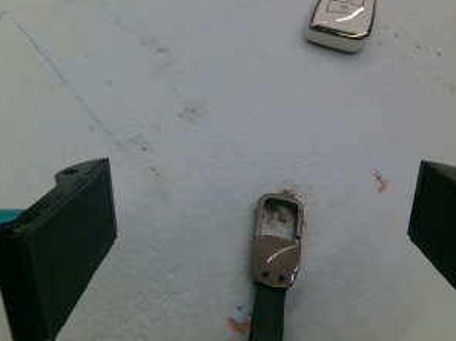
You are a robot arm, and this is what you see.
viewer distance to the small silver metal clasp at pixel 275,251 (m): 0.139
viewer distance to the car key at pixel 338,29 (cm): 21.1
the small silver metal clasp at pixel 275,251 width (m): 0.019
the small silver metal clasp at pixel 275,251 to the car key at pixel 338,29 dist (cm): 14.8
